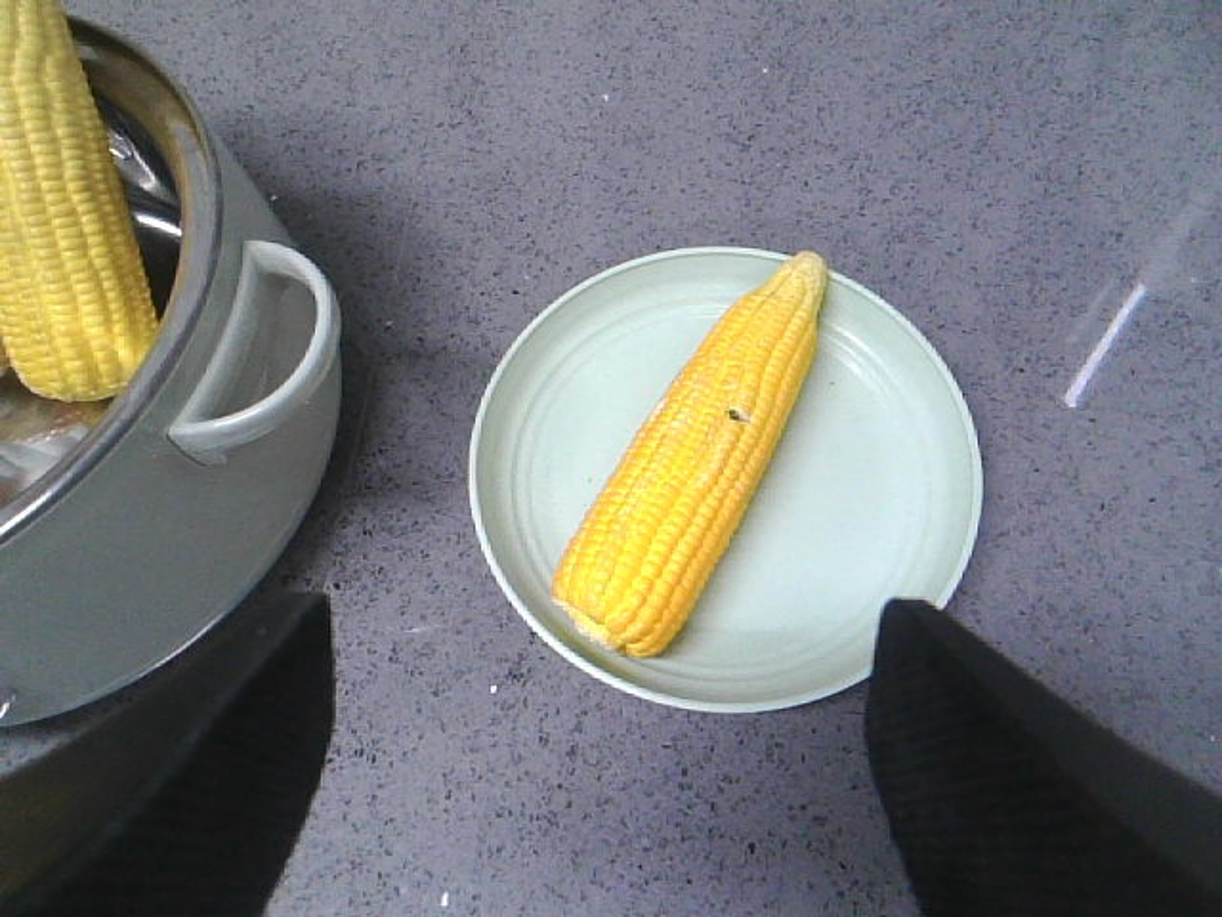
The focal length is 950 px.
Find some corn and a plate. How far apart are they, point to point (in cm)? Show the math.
Corn: pixel (638, 562), depth: about 32.4 cm
Plate: pixel (863, 514), depth: about 36.9 cm
Gap across the image: about 8.9 cm
Depth gap = 36.9 - 32.4 = 4.5 cm
Total distance = sqrt(gap across the image^2 + depth gap^2) = sqrt(8.9^2 + 4.5^2) = 10.0 cm
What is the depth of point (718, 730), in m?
0.34
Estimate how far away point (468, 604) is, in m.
0.37
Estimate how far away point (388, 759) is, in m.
0.35
